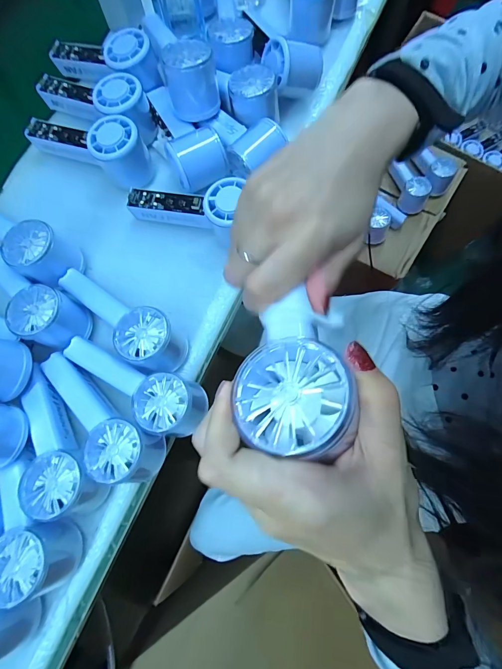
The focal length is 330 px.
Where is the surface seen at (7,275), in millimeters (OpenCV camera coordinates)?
(-253, -62, 343)

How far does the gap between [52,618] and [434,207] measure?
3.065 ft

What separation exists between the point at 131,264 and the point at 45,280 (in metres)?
0.091

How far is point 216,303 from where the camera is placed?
38.0 cm

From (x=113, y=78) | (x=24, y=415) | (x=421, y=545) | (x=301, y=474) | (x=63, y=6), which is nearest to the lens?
(x=301, y=474)

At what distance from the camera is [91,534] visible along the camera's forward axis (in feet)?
1.062

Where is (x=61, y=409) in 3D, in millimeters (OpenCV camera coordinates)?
(-192, 76, 333)

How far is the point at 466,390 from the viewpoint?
0.344m

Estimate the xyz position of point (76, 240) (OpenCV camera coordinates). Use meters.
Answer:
(-0.207, -0.111, 0.391)

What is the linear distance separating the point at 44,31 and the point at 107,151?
48.0 cm

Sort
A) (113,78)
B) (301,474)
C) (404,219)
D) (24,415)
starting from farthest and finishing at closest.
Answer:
(404,219), (113,78), (24,415), (301,474)

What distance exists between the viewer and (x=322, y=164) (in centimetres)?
18.4

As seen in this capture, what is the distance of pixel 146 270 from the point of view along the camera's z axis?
390 millimetres

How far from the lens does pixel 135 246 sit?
39.8 centimetres

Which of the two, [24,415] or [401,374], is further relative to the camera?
[401,374]

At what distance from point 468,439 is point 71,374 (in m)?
0.408

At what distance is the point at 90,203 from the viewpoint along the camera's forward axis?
15.57 inches

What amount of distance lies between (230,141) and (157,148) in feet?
0.359

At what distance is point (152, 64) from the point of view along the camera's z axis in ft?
1.342

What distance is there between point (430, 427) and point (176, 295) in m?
0.315

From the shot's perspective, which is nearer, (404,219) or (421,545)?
(421,545)

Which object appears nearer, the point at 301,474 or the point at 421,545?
the point at 301,474

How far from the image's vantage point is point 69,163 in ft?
1.334
